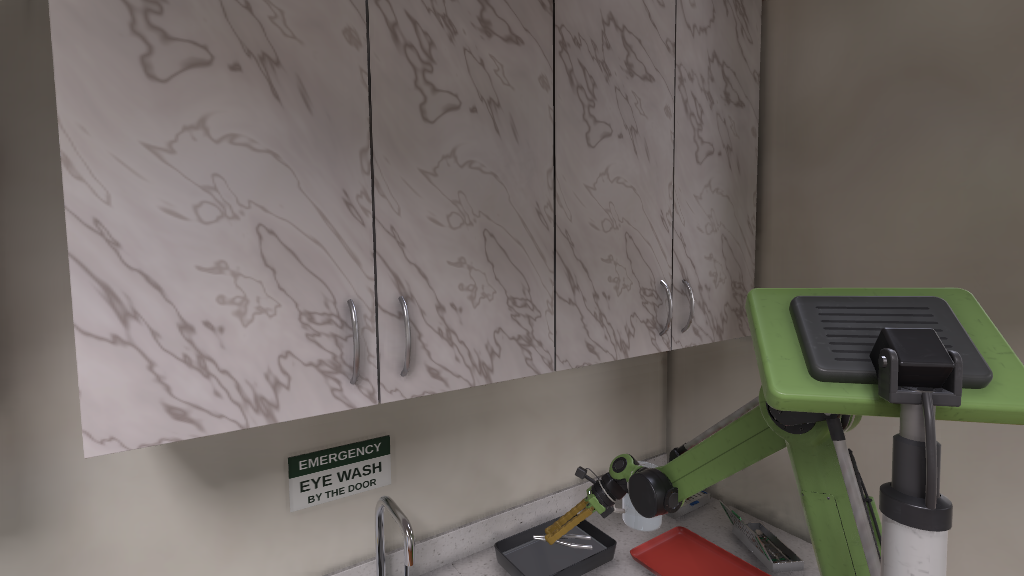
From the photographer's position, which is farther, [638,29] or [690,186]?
[690,186]

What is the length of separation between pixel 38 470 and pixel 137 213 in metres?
0.598

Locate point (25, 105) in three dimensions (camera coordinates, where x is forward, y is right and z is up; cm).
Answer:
(82.7, -85.0, 31.9)

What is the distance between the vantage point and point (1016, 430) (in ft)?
3.411

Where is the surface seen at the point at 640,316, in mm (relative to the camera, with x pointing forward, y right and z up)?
(1210, 328, -73)

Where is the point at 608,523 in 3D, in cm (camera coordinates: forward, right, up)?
(151.4, 30.8, -75.2)

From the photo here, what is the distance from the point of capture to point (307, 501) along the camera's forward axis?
1.118 m

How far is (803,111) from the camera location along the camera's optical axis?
1.370 metres

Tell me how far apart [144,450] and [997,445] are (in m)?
1.831

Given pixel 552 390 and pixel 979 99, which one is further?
pixel 552 390

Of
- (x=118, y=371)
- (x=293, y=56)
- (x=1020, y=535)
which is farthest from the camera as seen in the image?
(x=1020, y=535)

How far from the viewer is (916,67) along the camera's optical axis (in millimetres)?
1152

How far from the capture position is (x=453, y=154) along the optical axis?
89.9 cm

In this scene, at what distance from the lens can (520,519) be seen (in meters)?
1.452

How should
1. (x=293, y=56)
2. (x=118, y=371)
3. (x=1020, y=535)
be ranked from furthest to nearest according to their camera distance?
(x=1020, y=535) → (x=293, y=56) → (x=118, y=371)

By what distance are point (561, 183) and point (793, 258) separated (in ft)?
2.722

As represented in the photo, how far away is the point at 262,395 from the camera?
0.743 meters

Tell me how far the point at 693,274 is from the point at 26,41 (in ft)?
4.889

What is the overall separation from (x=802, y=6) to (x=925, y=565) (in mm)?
1464

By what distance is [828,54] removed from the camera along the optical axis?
4.296 ft

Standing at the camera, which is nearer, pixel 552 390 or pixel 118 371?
pixel 118 371

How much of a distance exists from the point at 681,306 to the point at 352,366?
0.886 m

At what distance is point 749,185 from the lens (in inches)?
56.91
